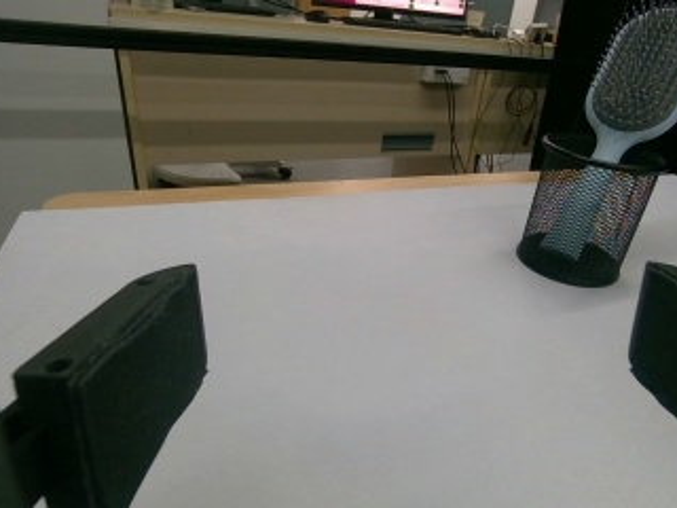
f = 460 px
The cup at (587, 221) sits thirty-two centimetres from the camera.
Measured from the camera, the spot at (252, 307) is twenty-nine centimetres away.
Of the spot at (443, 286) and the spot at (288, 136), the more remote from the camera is the spot at (288, 136).
